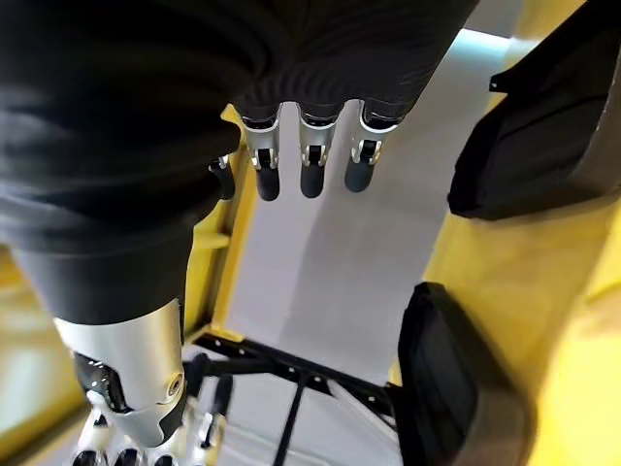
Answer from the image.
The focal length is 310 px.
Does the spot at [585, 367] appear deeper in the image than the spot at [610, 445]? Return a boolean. True
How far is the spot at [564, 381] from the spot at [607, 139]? ~16 cm.
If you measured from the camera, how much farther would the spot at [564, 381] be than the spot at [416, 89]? ~11 cm.
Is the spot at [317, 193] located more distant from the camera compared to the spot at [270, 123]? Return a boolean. True
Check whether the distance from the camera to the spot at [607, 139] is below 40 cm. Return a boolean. True
